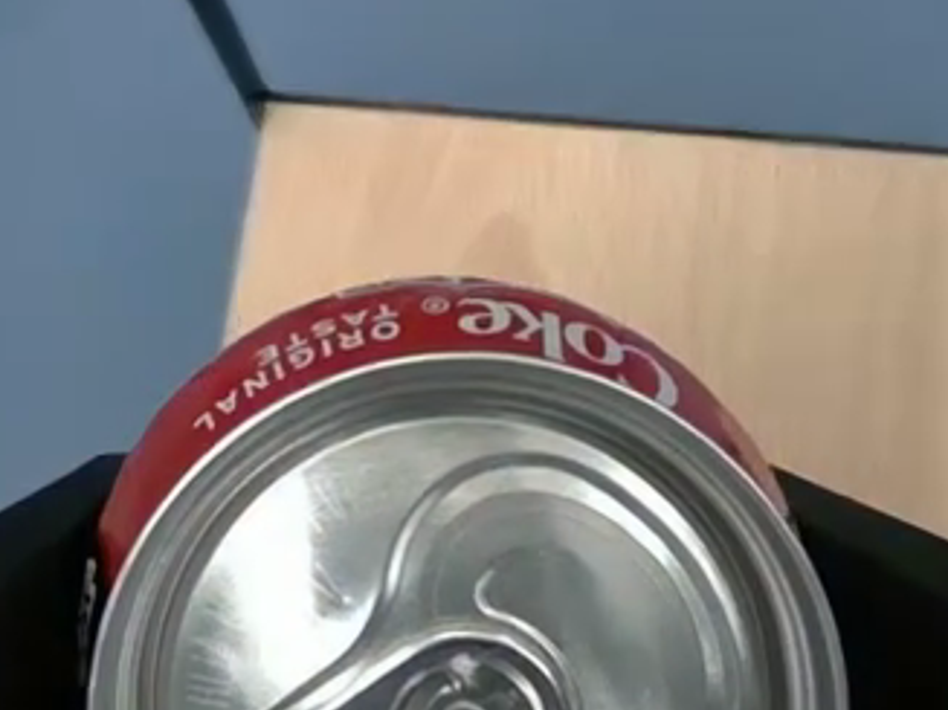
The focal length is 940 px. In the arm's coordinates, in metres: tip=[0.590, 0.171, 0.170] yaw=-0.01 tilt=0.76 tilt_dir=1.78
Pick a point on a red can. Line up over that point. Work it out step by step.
Red can: at (462, 601)
Spot straight below the gripper: (425, 499)
Offset right in the picture: about 0.006 m
Offset up in the picture: about -0.015 m
Picture right, in the arm's axes = (cos(yaw), sin(yaw)) = (cos(-0.01), sin(-0.01)) = (1.000, -0.010)
Picture up, in the arm's axes = (-sin(yaw), cos(yaw)) = (0.010, 1.000)
Move = offset right * picture right + offset up * picture up = 0.006 * (1.000, -0.010) + (-0.015) * (0.010, 1.000) = (0.006, -0.015) m
New position = tip + move = (0.590, 0.171) + (0.006, -0.015) = (0.596, 0.156) m
Distance to move = sqrt(0.006^2 + (-0.015)^2) = 0.016 m
Already lined up (within 0.02 m)? 0.016 < 0.02, so yes
